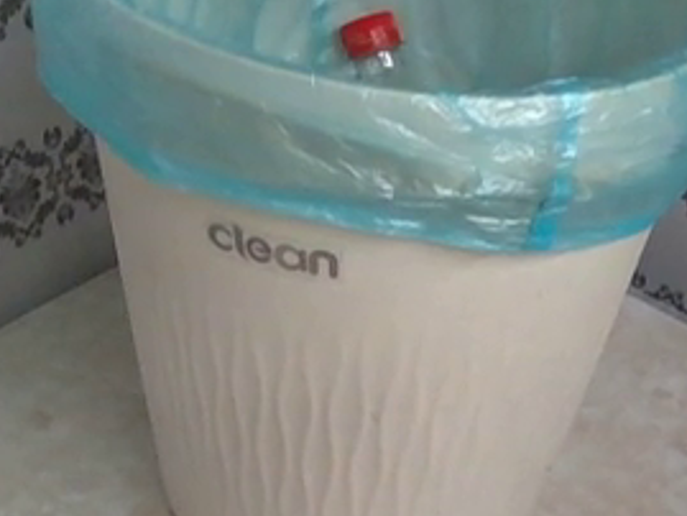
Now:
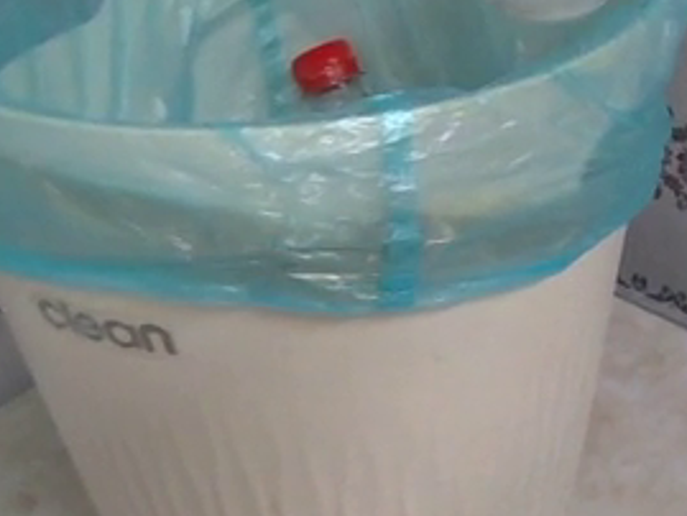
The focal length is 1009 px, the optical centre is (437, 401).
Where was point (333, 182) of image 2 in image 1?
[520, 146]
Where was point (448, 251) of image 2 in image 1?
[584, 207]
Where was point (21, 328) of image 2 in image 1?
[168, 249]
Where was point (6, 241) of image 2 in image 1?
[226, 171]
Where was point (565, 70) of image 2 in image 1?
[683, 72]
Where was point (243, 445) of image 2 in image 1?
[368, 359]
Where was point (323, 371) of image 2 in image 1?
[457, 299]
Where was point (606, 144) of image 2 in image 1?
out of view
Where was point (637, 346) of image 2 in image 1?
hidden
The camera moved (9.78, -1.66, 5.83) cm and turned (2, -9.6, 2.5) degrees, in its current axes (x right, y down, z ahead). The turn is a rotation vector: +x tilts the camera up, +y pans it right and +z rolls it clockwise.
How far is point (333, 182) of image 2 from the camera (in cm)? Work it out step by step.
In image 1: (520, 146)
Lens distortion: small
With the camera's turn undone = (520, 146) rotated by (-2, 9.6, -2.5) degrees = (682, 170)
Disparity in x = 682 - 333 = 349 px
Pixels from centre = 682 - 437 = 245 px
Depth = (focal length · move right - pixels from centre · move ahead) / disparity = (1009 · 9.78 - 245 · 5.83) / 349 = (9868.02 - 1428.35) / 349 = 8439.67 / 349 = 24.2 cm
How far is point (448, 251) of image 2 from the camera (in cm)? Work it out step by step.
In image 1: (584, 207)
Lens distortion: small
With the camera's turn undone = (584, 207) rotated by (-2, 9.6, -2.5) degrees = (753, 226)
Disparity in x = 753 - 448 = 305 px
Pixels from centre = 753 - 437 = 316 px
Depth = (focal length · move right - pixels from centre · move ahead) / disparity = (1009 · 9.78 - 316 · 5.83) / 305 = (9868.02 - 1842.28) / 305 = 8025.74 / 305 = 26.3 cm
